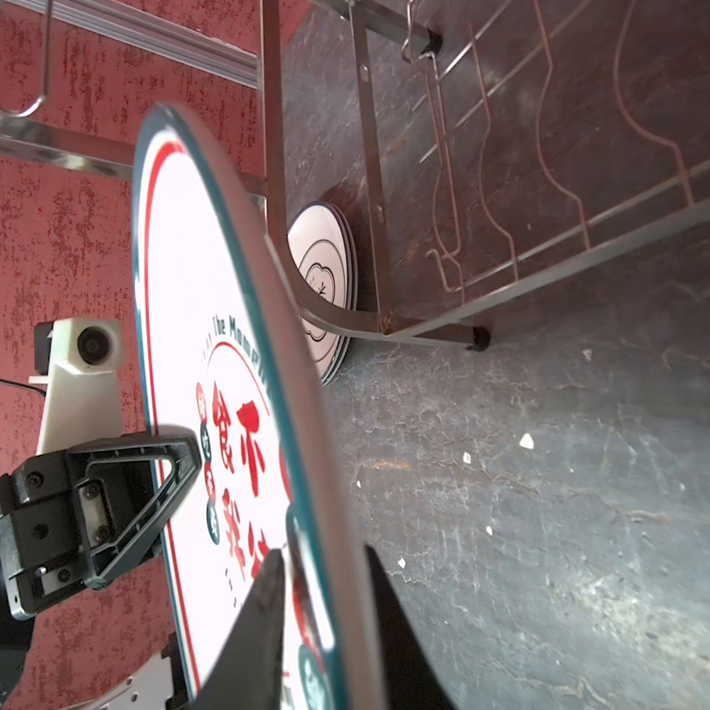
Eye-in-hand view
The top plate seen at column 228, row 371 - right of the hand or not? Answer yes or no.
no

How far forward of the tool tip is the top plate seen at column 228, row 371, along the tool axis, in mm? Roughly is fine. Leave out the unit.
54

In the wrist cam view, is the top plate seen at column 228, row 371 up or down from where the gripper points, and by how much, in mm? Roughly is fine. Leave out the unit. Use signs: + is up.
21

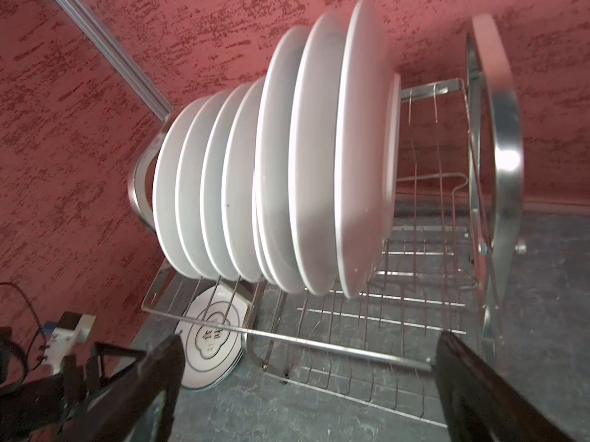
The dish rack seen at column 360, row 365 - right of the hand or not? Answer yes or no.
yes

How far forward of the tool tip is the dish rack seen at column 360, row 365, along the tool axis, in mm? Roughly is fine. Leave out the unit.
233

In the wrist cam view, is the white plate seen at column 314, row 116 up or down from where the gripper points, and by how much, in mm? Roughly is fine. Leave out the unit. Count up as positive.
58

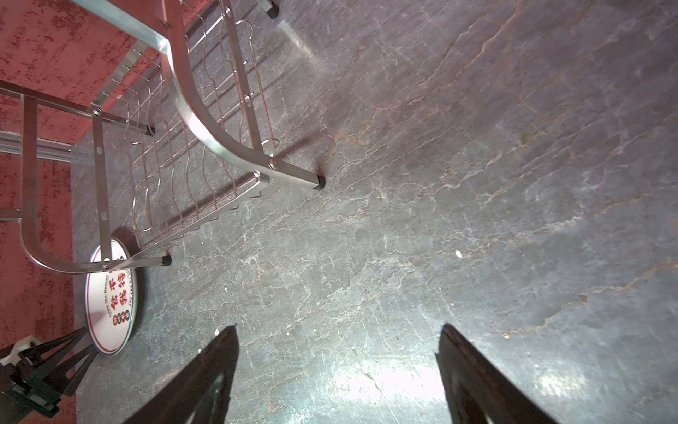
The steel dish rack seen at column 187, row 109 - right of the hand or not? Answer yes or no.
no

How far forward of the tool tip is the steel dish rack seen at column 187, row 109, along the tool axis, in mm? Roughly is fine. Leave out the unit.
94

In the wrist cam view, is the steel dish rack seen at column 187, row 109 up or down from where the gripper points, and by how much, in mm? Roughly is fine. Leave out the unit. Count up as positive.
73

